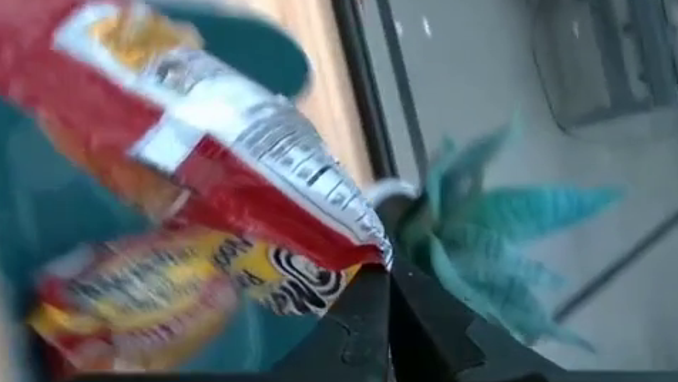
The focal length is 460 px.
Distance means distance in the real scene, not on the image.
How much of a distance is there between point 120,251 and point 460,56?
2000 mm

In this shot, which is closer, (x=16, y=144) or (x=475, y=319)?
(x=475, y=319)

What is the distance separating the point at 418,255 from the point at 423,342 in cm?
27.8

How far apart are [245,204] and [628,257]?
3449 millimetres

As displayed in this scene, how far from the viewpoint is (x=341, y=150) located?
0.465m

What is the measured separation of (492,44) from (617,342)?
6.419 feet

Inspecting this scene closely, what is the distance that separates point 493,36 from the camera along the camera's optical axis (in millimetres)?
2226

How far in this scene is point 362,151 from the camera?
482mm

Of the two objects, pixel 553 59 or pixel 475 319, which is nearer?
pixel 475 319

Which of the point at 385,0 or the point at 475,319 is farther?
the point at 385,0

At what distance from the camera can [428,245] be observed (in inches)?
12.87

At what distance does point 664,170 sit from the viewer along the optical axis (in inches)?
134.47

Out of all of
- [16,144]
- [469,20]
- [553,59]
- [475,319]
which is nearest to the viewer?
[475,319]

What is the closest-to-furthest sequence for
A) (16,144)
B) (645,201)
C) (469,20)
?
(16,144) < (469,20) < (645,201)

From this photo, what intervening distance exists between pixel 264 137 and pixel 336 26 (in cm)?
41.1

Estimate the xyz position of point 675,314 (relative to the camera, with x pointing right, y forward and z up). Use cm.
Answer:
(251.5, 335.1, -91.9)

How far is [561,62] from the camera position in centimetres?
254.0

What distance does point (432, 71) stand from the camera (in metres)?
1.911

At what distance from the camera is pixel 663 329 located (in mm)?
3172

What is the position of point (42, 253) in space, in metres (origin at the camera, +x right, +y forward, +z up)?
(-0.190, 0.297, -0.040)

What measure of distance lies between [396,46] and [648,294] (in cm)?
263.4

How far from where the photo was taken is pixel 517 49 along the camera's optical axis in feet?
7.710

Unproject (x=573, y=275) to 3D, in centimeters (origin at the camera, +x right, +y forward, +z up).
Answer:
(126.5, 245.0, -45.7)
